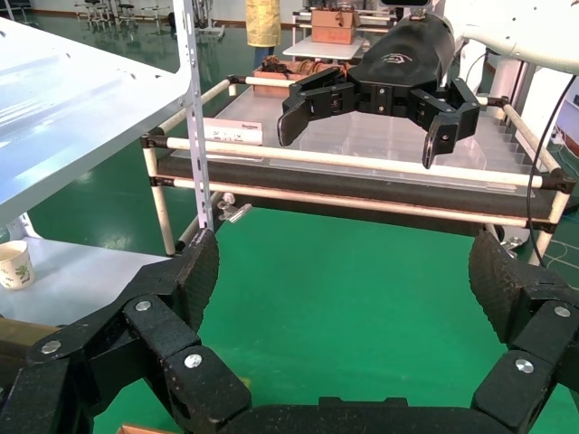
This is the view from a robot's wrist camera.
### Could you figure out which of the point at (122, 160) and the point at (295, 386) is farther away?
the point at (122, 160)

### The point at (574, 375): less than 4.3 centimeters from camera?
no

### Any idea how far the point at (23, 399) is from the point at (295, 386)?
47 centimeters

